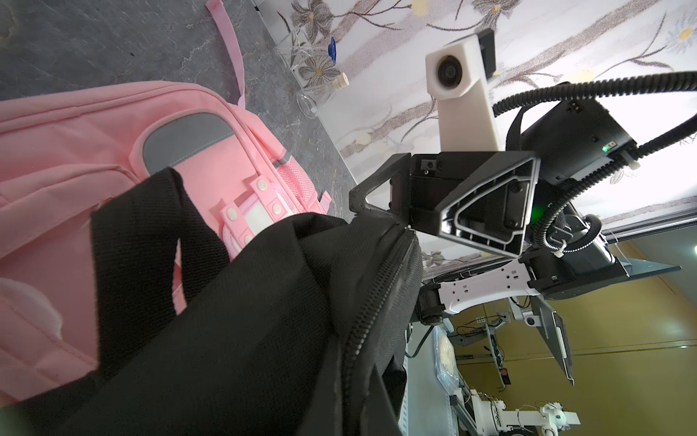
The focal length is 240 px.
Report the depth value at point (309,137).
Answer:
Maybe 55.9 centimetres.
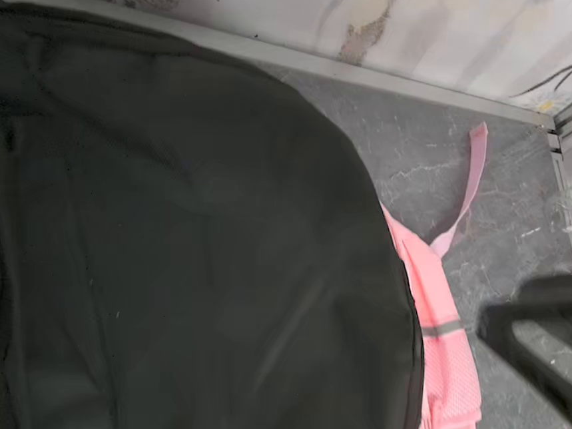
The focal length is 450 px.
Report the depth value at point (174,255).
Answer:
Maybe 26.2 centimetres.
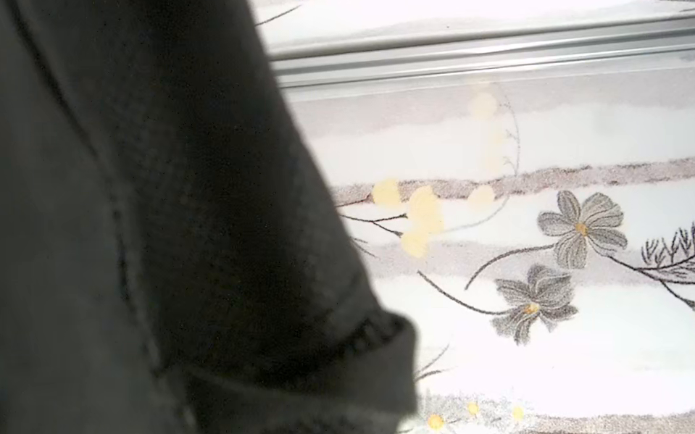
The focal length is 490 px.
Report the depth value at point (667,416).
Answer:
Maybe 66.2 centimetres.
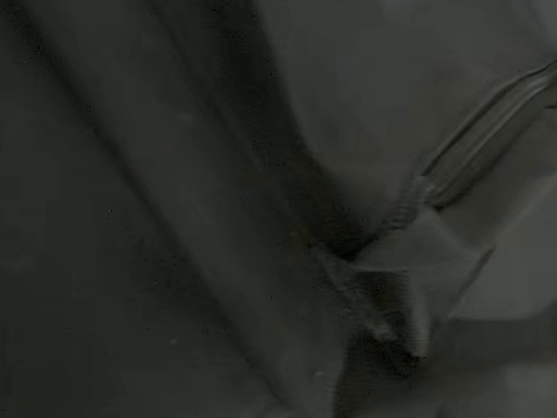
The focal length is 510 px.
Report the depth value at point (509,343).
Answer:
Maybe 15.0 centimetres.
